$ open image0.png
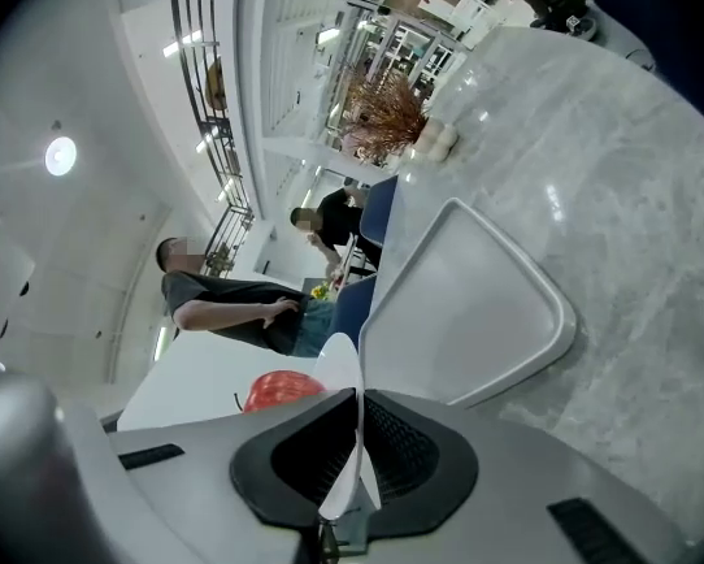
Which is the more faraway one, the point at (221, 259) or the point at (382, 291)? the point at (221, 259)
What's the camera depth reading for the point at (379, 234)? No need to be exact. roughly 70 centimeters
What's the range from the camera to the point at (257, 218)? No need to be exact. roughly 457 centimeters
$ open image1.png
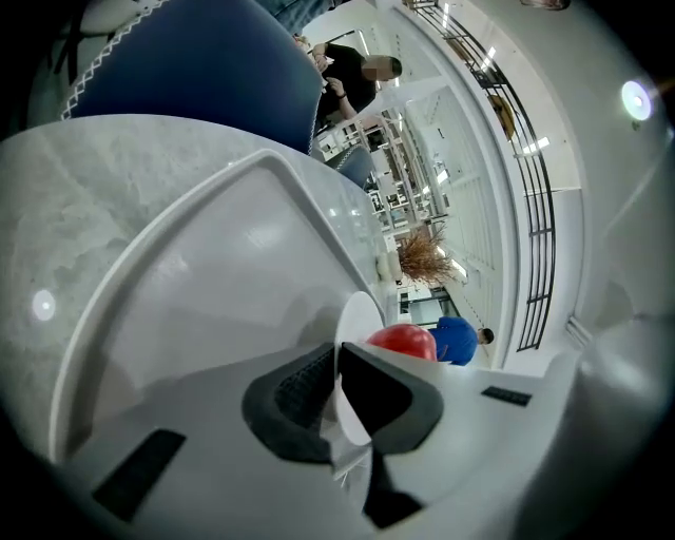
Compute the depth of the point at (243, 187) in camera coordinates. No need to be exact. roughly 11 centimeters
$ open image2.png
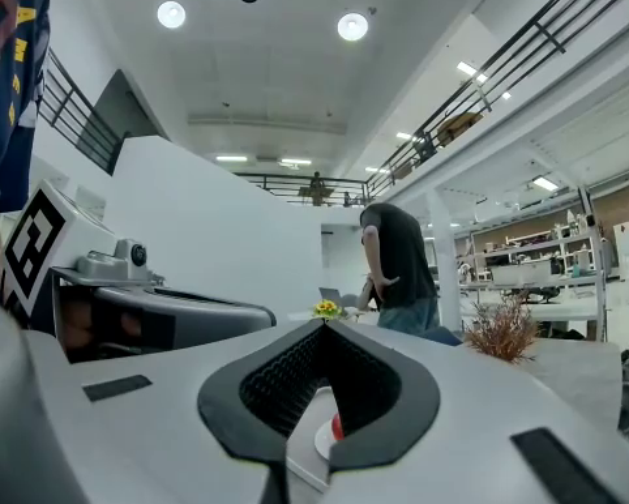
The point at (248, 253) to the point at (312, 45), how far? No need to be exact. roughly 466 centimeters
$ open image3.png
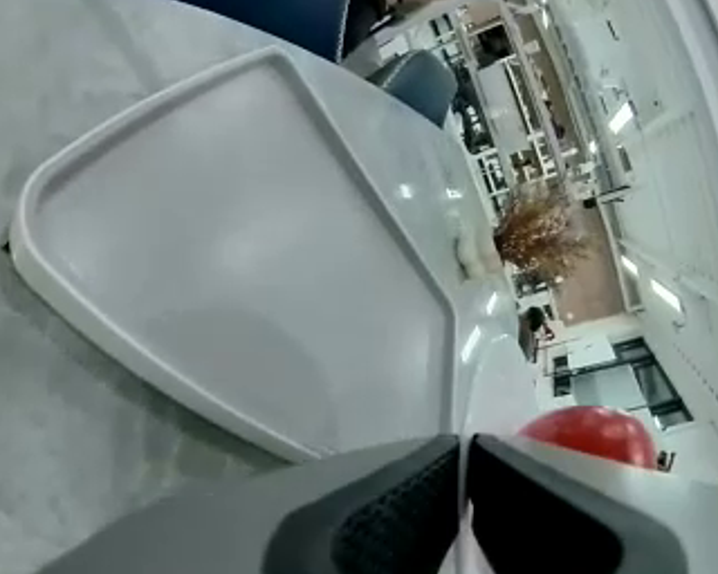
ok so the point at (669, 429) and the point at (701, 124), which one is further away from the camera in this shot the point at (669, 429)
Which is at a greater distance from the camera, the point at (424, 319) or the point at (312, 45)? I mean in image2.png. the point at (312, 45)
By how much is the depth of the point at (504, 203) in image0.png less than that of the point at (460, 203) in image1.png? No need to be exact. 294 centimeters
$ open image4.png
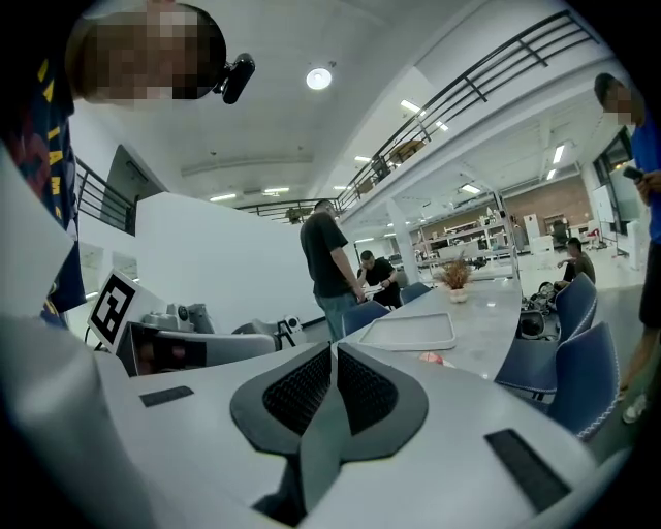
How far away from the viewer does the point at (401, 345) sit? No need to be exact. roughly 51 centimeters
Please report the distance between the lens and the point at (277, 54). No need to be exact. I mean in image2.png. roughly 316 centimeters
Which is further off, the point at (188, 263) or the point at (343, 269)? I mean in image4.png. the point at (188, 263)
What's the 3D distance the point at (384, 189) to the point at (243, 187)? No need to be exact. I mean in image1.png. roughly 258 centimeters
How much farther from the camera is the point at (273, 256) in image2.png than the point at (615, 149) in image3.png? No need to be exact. 131 centimeters
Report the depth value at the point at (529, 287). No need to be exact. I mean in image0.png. roughly 14 centimeters
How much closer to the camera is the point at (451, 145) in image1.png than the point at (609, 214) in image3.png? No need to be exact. 182 centimeters
